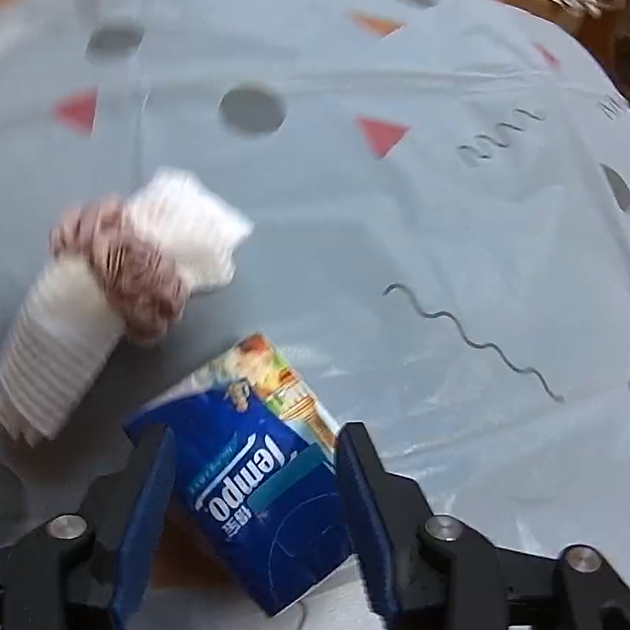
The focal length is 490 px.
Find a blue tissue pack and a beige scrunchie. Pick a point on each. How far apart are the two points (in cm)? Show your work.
Blue tissue pack: at (254, 439), depth ≈ 14.0 cm
Beige scrunchie: at (139, 278), depth ≈ 14.8 cm
Offset in the image plane ≈ 6.0 cm
Depth offset = 14.8 - 14.0 = 0.8 cm
Straight-line distance = sqrt(offset in the image plane^2 + depth offset^2) = sqrt(6.0^2 + 0.8^2) = 6.1 cm
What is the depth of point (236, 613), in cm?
14.1
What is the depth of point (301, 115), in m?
0.22
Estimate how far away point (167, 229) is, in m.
0.16
